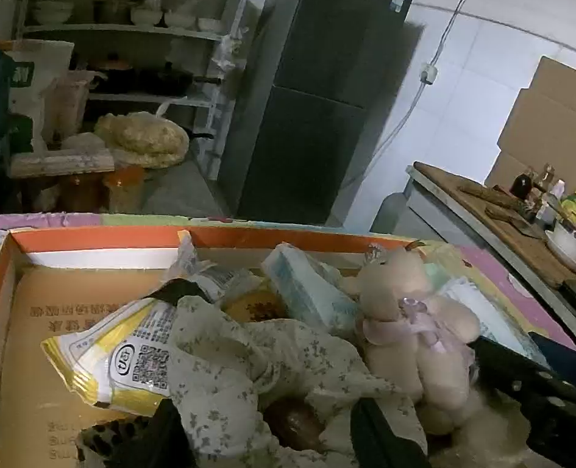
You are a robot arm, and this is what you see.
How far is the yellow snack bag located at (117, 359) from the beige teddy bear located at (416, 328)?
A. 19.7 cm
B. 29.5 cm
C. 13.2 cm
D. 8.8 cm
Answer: C
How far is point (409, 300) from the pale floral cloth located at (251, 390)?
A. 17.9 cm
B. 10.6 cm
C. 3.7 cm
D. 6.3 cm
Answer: B
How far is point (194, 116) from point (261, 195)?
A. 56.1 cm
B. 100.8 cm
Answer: A
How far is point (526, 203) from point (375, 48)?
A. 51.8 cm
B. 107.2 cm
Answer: B
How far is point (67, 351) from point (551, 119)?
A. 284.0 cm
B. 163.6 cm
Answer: B
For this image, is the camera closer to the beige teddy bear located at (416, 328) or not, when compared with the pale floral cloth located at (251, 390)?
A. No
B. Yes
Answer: A
